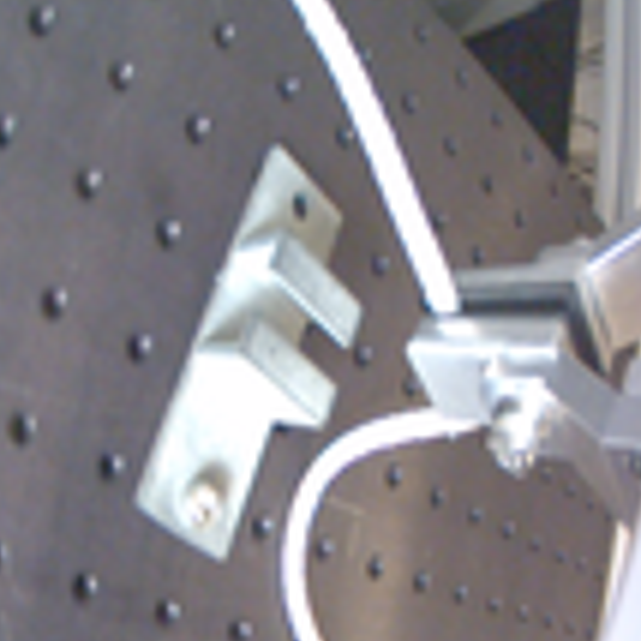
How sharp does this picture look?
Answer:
It looks soft and blurry, with little fine detail.
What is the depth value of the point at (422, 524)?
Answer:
8.9 in.
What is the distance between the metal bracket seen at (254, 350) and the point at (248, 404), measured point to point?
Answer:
1.1 in.
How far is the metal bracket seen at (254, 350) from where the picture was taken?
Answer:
5.9 in.
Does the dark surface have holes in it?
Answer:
Yes, it is covered with rows of small holes.
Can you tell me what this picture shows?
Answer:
A silvery metal bracket with two raised prongs sits on a dark surface dotted with holes, beside a metal clamp-like part and a white cable.
